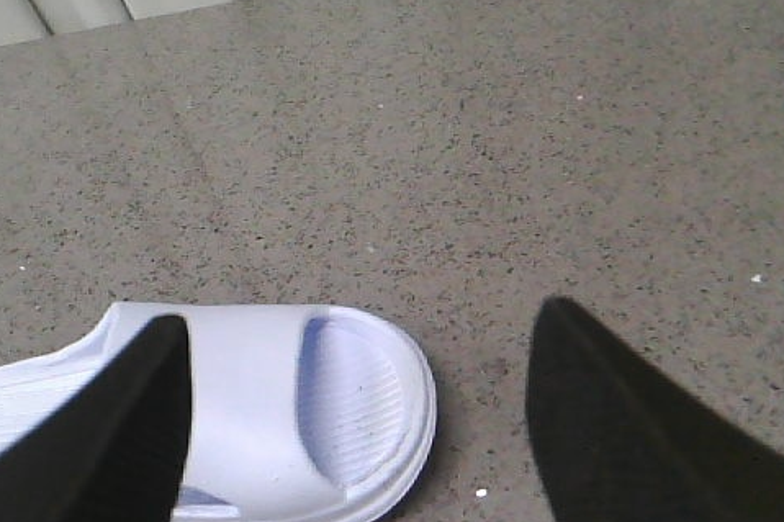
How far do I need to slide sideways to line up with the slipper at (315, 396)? About 0.017 metres left.
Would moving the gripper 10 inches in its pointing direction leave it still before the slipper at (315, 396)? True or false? False.
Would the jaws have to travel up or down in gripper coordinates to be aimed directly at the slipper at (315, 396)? Shift down.
